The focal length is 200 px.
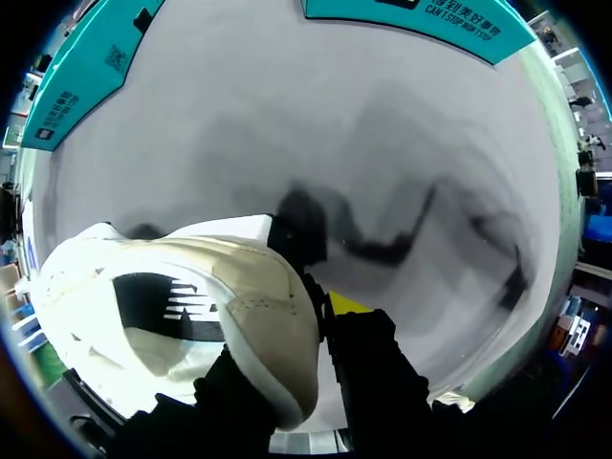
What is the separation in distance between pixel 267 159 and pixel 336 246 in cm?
10.0

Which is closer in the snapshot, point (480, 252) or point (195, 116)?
point (195, 116)

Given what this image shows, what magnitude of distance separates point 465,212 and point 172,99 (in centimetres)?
36.4

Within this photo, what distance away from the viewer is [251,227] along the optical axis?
4.83 inches

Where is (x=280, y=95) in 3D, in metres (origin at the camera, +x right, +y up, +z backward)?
(-0.029, 0.122, -0.170)

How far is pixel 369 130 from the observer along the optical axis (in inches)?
6.90

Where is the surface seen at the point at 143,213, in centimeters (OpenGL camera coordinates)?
(-18.7, 0.7, -17.1)

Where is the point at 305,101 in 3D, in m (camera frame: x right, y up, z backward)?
(-0.005, 0.114, -0.171)

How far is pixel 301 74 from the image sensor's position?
169 mm

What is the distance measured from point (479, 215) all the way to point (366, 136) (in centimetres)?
17.2

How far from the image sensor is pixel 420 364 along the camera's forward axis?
0.647ft

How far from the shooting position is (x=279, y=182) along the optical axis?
176 mm

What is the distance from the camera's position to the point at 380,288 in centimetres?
18.6

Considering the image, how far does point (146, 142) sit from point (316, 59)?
214 mm

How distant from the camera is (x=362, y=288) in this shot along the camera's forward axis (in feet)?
0.607

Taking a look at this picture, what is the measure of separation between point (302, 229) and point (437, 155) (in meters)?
0.163

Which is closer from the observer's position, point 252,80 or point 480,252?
point 252,80

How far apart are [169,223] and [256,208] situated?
99mm

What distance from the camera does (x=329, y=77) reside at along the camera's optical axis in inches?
6.69

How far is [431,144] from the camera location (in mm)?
178
